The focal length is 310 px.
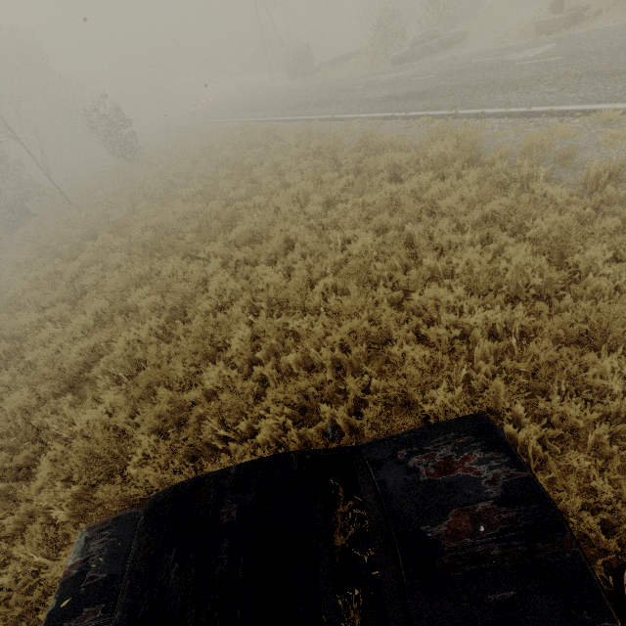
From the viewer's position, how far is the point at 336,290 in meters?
5.95

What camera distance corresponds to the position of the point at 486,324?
4164 millimetres

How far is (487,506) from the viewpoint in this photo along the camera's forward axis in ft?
7.14

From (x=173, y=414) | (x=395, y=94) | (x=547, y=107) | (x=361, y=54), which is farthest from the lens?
(x=361, y=54)

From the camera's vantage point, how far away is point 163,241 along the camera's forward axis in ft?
32.7

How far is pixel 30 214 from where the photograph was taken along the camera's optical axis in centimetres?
2239

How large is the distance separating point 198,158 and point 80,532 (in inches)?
768

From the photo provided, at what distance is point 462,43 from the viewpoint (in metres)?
19.4

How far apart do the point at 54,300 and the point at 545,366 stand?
1140cm

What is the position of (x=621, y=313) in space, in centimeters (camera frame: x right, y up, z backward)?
(316, -1, -320)

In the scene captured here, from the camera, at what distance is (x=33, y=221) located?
19828 mm

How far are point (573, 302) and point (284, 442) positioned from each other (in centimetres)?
421

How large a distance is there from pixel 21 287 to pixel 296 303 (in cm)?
1107

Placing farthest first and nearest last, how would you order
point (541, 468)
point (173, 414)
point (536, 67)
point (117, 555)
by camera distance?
1. point (536, 67)
2. point (173, 414)
3. point (541, 468)
4. point (117, 555)

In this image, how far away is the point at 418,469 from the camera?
8.17ft

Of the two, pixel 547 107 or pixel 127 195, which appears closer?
pixel 547 107

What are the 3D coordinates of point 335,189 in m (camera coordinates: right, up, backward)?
(0.59, 3.33, -8.43)

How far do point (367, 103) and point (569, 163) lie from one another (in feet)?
35.8

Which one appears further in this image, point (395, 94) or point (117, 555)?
point (395, 94)

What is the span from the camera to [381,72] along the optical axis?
18766 millimetres

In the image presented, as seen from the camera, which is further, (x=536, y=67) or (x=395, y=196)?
(x=536, y=67)

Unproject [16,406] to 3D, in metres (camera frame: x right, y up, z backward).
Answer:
(-5.43, -1.71, -5.72)
